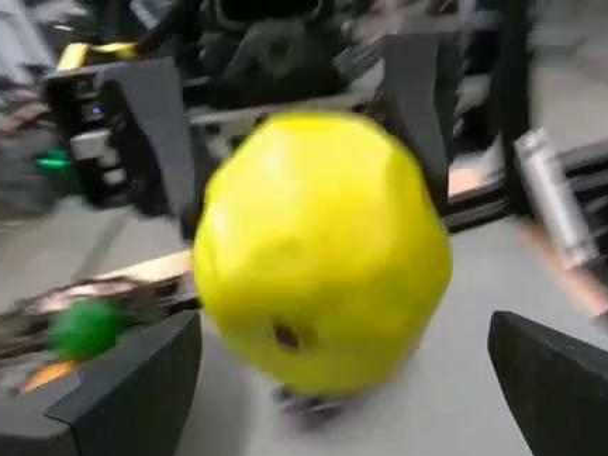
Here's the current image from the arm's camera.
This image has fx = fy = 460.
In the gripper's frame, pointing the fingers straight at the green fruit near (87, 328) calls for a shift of 22 cm left and 16 cm down.
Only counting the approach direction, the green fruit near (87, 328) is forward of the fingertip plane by 30 cm.
